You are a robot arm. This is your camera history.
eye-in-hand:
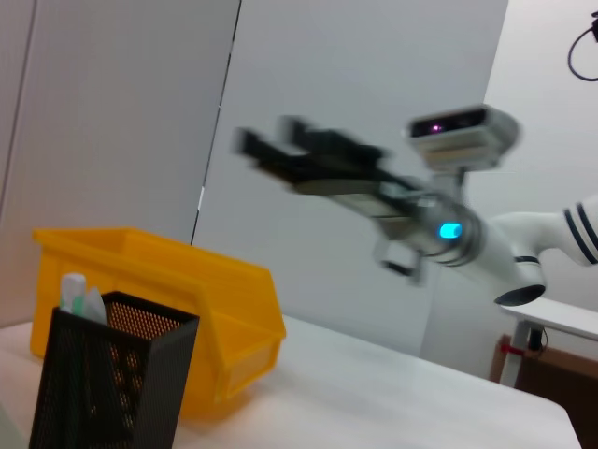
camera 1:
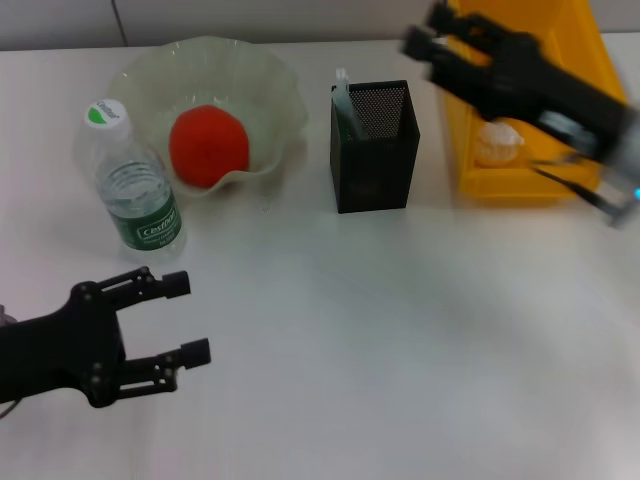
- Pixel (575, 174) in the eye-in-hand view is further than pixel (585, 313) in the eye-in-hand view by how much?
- It's 35.4 centimeters deeper.
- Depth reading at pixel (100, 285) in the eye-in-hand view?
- It's 50.6 centimeters away.
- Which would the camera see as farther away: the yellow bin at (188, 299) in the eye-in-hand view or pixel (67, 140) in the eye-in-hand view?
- Pixel (67, 140) in the eye-in-hand view, by depth.
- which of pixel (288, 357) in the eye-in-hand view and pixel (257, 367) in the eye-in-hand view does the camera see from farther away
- Pixel (288, 357) in the eye-in-hand view, I'd say.
